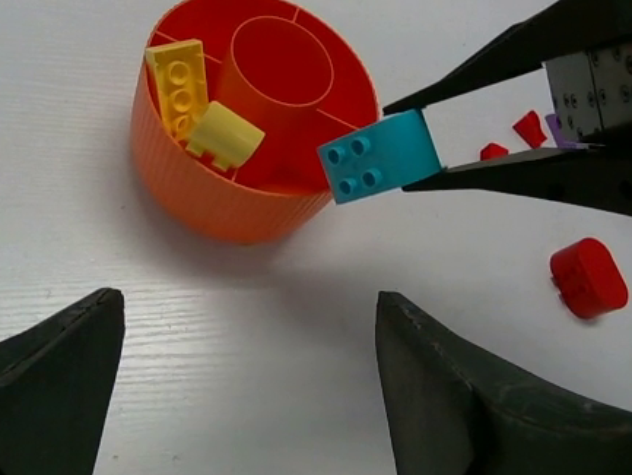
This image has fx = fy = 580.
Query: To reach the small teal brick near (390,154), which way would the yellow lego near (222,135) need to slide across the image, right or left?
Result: right
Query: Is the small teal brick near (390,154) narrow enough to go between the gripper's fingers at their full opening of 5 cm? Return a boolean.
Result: true
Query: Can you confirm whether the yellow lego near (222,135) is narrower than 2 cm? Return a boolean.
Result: false
